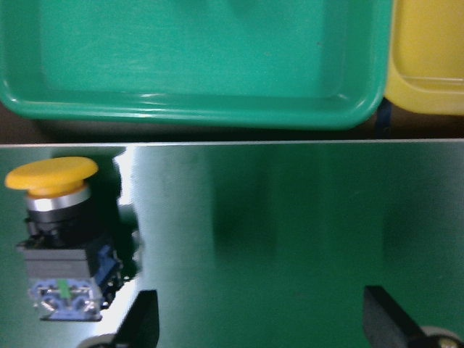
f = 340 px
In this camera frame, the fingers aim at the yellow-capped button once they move up.
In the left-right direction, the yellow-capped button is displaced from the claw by 9 centimetres left.
